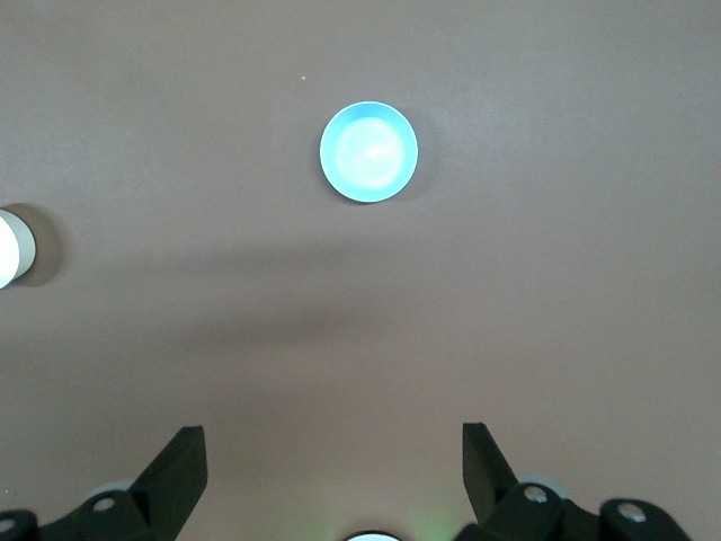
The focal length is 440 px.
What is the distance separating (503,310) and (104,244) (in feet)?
1.860

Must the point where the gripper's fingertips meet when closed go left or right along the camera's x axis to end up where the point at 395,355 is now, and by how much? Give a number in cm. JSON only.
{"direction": "right", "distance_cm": 5.7}

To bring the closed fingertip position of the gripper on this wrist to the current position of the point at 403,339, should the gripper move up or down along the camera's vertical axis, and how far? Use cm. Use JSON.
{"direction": "down", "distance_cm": 3.6}

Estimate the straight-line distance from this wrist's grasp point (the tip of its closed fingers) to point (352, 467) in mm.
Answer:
550

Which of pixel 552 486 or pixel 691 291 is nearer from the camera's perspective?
pixel 691 291

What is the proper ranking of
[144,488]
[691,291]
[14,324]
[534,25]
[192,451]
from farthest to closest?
[14,324], [691,291], [534,25], [192,451], [144,488]

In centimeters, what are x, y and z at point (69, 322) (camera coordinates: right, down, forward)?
(-43.1, 7.4, 63.3)

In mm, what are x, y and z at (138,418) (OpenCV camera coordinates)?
(-341, 222, 656)

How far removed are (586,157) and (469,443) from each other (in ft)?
1.760

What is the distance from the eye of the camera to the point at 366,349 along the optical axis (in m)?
0.624

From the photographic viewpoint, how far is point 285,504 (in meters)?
0.678

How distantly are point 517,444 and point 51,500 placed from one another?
735mm

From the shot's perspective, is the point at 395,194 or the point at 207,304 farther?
the point at 207,304

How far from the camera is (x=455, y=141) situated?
1.858 feet

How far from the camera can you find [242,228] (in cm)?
59.8

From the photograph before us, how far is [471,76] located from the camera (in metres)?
0.550

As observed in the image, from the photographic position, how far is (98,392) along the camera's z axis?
0.649 metres

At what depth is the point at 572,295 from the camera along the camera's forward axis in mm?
599

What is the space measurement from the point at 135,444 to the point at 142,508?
657mm

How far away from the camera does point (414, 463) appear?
25.77 inches

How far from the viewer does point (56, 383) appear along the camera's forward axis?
25.56 inches

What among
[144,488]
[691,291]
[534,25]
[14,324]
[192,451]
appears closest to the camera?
[144,488]

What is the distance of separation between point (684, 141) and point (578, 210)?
0.154m

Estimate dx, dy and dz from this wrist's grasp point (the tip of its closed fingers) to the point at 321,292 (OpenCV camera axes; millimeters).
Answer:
(-47, -32, 447)

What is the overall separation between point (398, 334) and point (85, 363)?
46.6 cm

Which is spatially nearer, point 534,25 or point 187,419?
point 534,25

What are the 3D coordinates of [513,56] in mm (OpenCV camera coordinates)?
(188, -270, 543)
